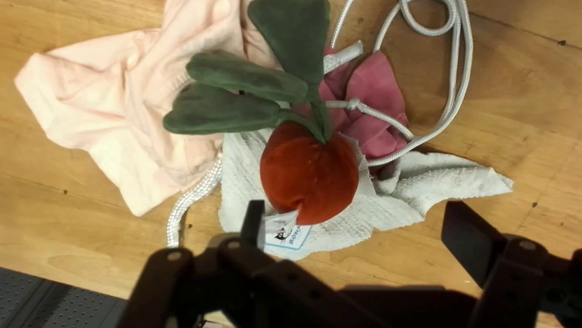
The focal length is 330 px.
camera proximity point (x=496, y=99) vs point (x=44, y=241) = Point (x=496, y=99)
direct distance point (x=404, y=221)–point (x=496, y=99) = 5.8in
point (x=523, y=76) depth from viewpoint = 12.3in
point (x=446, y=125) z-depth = 12.6in
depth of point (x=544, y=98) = 12.6in
